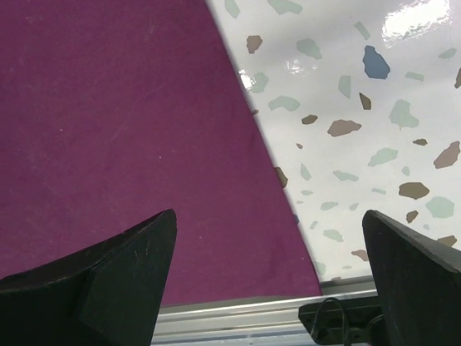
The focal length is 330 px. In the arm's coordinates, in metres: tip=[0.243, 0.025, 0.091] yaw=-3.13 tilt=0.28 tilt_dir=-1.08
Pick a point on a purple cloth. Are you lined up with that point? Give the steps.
Purple cloth: pixel (128, 124)
Going straight down, the gripper lands at: (288, 130)
Gap right in the image: about -0.113 m
Gap up in the image: about -0.001 m
Image right, in the arm's axes = (cos(yaw), sin(yaw)) = (cos(-3.13), sin(-3.13)) = (-1.000, -0.012)
Image up, in the arm's axes = (-sin(yaw), cos(yaw)) = (0.012, -1.000)
Move = gap right * image right + gap up * image up = -0.113 * (-1.000, -0.012) + (-0.001) * (0.012, -1.000) = (0.113, 0.002) m
Goal = tip + move = (0.243, 0.025) + (0.113, 0.002) = (0.356, 0.027) m
Length of the move = sqrt(0.113^2 + 0.002^2) = 0.113 m
Lined up (within 0.02 m)? 0.113 >= 0.02, so no
